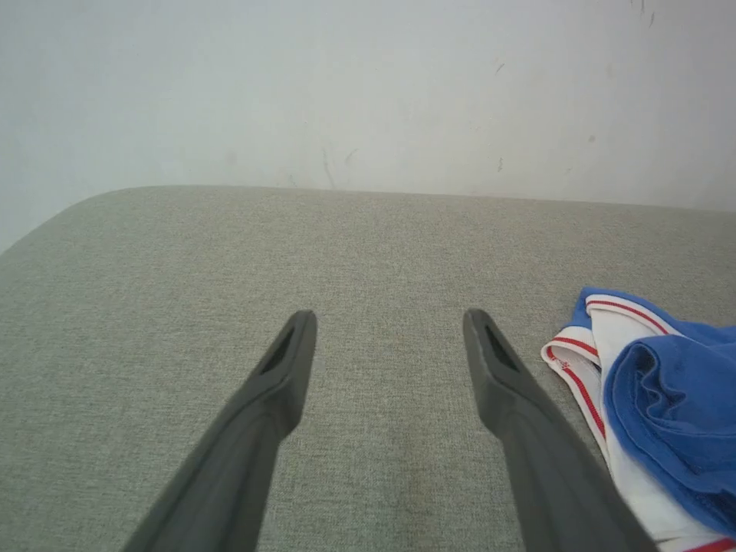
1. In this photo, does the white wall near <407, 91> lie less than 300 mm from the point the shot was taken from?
Nope
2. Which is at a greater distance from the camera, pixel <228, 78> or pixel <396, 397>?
pixel <228, 78>
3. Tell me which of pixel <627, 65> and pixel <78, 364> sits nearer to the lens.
pixel <78, 364>
